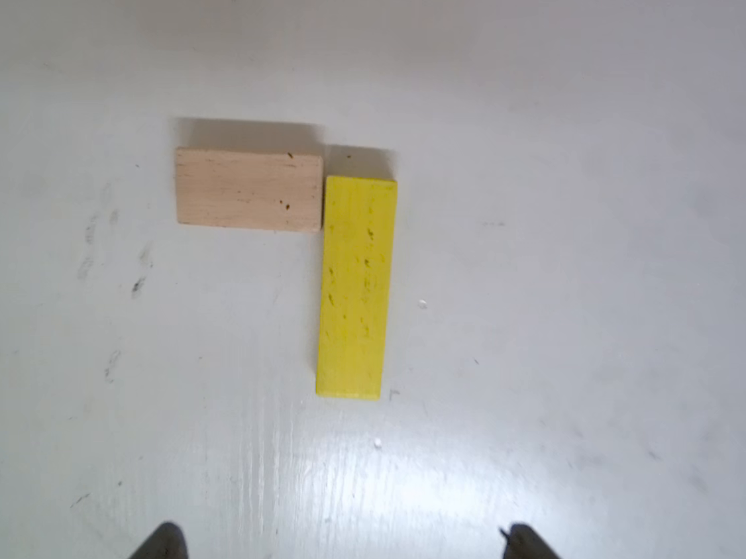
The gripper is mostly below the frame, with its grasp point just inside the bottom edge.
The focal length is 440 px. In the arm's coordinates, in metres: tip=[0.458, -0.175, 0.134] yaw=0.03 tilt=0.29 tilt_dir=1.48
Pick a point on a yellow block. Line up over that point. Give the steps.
Yellow block: pixel (356, 286)
Where the gripper would land: (337, 378)
Offset right in the picture ≈ 0.008 m
Offset up in the picture ≈ 0.038 m
Picture right, in the arm's axes = (cos(yaw), sin(yaw)) = (cos(0.03), sin(0.03)) = (1.000, 0.030)
Picture up, in the arm's axes = (-sin(yaw), cos(yaw)) = (-0.030, 1.000)
Move = offset right × picture right + offset up × picture up = 0.008 × (1.000, 0.030) + 0.038 × (-0.030, 1.000) = (0.007, 0.038) m
Goal = tip + move = (0.458, -0.175) + (0.007, 0.038) = (0.465, -0.137) m
Distance to move = √(0.007² + 0.038²) = 0.039 m
Lined up to begin with (within 0.02 m)? 0.039 ≥ 0.02, so no
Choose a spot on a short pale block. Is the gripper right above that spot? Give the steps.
Short pale block: pixel (248, 189)
Where the gripper would land: (337, 378)
Offset right in the picture ≈ -0.035 m
Offset up in the picture ≈ 0.075 m
Picture right, in the arm's axes = (cos(yaw), sin(yaw)) = (cos(0.03), sin(0.03)) = (1.000, 0.030)
Picture up, in the arm's axes = (-sin(yaw), cos(yaw)) = (-0.030, 1.000)
Move = offset right × picture right + offset up × picture up = -0.035 × (1.000, 0.030) + 0.075 × (-0.030, 1.000) = (-0.037, 0.074) m
Goal = tip + move = (0.458, -0.175) + (-0.037, 0.074) = (0.421, -0.101) m
Distance to move = √((-0.037)² + 0.074²) = 0.083 m
Lined up (within 0.02 m)? 0.083 ≥ 0.02, so no
